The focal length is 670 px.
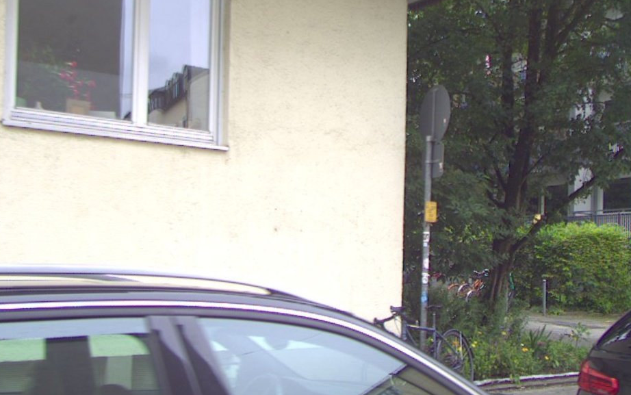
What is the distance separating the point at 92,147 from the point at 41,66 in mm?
771

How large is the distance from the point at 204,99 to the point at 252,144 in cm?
56

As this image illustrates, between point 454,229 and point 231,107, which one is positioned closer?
point 231,107

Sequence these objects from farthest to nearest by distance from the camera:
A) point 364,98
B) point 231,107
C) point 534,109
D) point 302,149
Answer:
point 534,109
point 364,98
point 302,149
point 231,107

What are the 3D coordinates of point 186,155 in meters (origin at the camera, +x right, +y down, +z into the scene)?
(-1.10, -0.35, 5.71)

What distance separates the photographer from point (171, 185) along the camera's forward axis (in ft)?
18.5

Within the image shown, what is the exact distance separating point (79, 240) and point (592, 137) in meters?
6.75

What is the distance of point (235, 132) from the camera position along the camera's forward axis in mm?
5982

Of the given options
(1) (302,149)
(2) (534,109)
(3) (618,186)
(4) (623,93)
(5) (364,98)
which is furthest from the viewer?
(3) (618,186)

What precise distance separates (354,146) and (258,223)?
1.33 metres

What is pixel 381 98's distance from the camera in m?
6.96

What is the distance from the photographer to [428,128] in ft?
23.2

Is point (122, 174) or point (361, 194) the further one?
point (361, 194)

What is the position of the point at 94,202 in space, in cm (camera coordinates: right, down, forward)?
(-175, 4, 524)

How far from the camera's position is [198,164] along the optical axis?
5.80 meters

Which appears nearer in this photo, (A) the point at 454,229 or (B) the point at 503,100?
(A) the point at 454,229

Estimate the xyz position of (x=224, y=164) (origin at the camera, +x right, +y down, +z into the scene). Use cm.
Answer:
(-80, -28, 594)

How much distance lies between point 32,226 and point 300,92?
2.72 metres

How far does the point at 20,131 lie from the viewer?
4967mm

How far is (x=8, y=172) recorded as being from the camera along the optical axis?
4.91m

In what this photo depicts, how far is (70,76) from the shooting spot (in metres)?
5.51

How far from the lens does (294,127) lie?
639 centimetres

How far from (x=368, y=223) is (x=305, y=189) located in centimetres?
80
